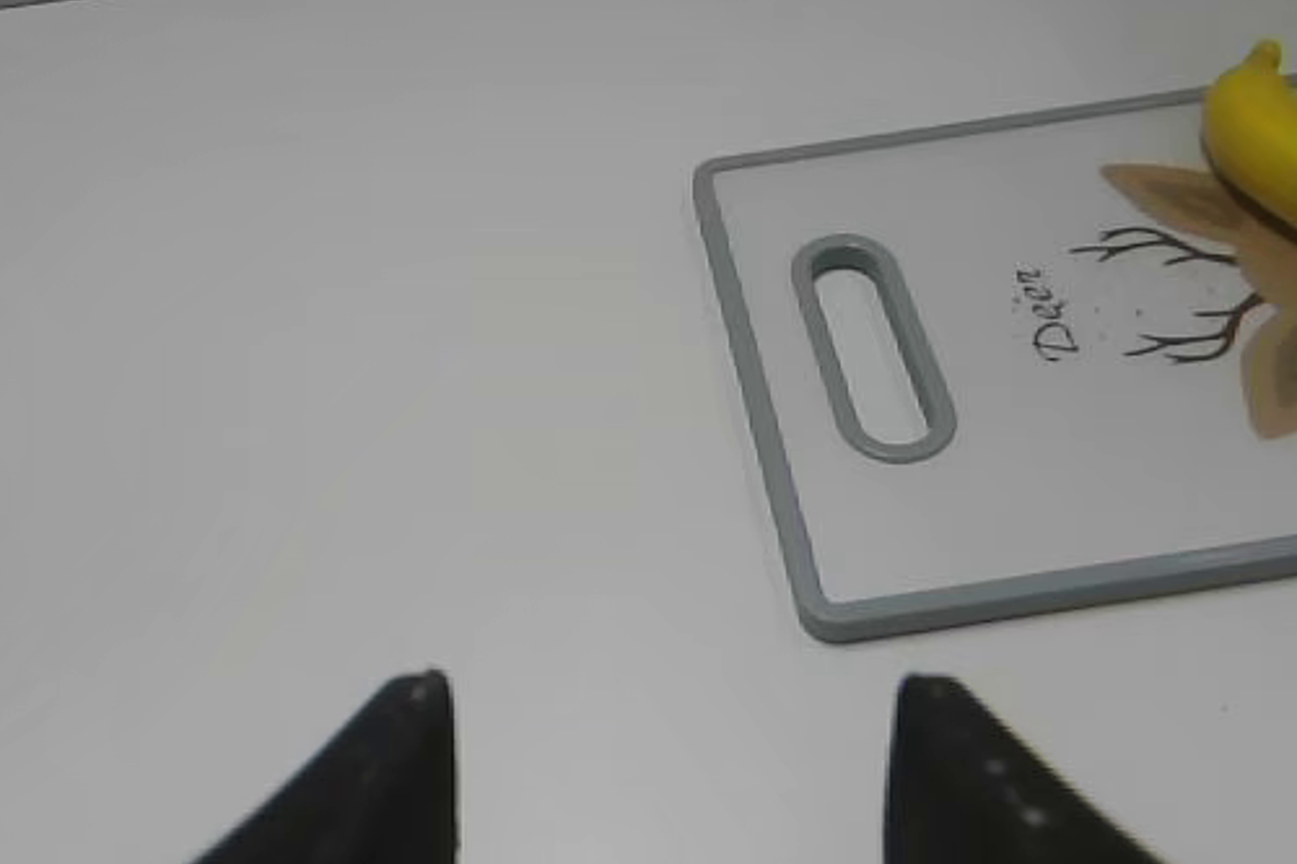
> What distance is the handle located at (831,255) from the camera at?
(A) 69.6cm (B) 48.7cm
B
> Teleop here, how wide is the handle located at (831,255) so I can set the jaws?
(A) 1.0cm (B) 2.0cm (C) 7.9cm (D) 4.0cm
D
